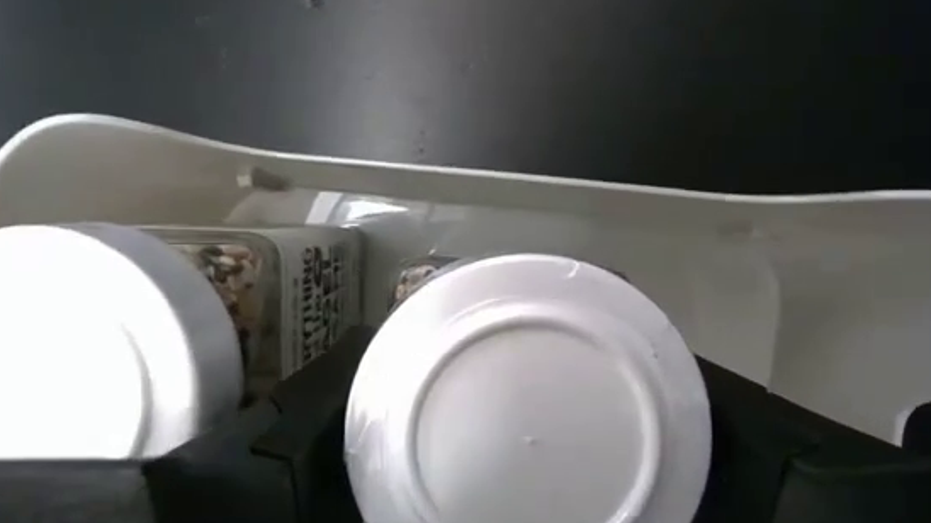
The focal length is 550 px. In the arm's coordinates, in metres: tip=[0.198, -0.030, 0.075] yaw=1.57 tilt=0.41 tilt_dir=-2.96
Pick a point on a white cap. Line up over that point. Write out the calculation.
White cap: pixel (529, 423)
Spot straight below the gripper: (495, 352)
Offset right in the image: about 0.004 m
Offset up in the image: about -0.003 m
Image right, in the arm's axes = (cos(yaw), sin(yaw)) = (cos(1.57), sin(1.57)) = (0.001, 1.000)
Image up, in the arm's axes = (-sin(yaw), cos(yaw)) = (-1.000, 0.001)
Move = offset right * image right + offset up * image up = 0.004 * (0.001, 1.000) + (-0.003) * (-1.000, 0.001) = (0.003, 0.004) m
New position = tip + move = (0.198, -0.030) + (0.003, 0.004) = (0.201, -0.026) m
Length of the move = sqrt(0.003^2 + 0.004^2) = 0.005 m
Lined up before the move (within 0.02 m)? 0.005 < 0.02, so yes
